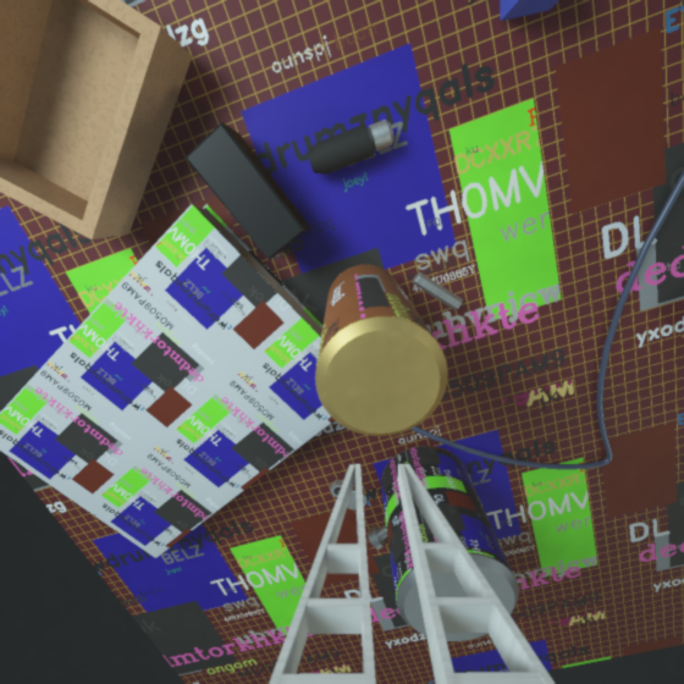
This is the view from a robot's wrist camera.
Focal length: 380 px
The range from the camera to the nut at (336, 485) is 322 millimetres.
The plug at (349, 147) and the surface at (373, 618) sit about 439 millimetres from each other.
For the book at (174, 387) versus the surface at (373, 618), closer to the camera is the book at (174, 387).
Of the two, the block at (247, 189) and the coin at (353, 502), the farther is the coin.
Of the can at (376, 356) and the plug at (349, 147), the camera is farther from the plug.
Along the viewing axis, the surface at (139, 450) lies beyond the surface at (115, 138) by 86 millimetres.
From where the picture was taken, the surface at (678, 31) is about 216 millimetres away.
